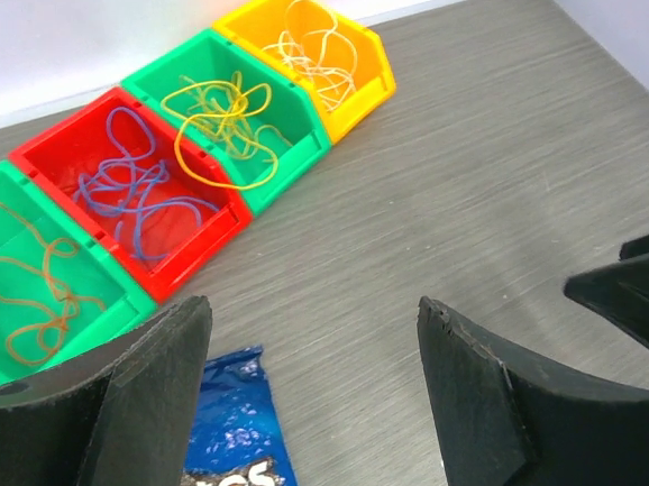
So how far away from us is pixel (280, 455) in this picture, in m?
Answer:
Depth: 0.337 m.
Which object lies further away from the lens, pixel (374, 62) or pixel (427, 457)?
Answer:
I'd go with pixel (374, 62).
which one closer to camera, pixel (24, 70) or pixel (597, 108)?
Answer:
Pixel (24, 70), I think.
Depth reading at pixel (360, 241), in m?
Answer:
Looks like 0.456 m.
Check: pixel (467, 192) nearer than 0.23 m to camera? Answer yes or no.
Answer:
no
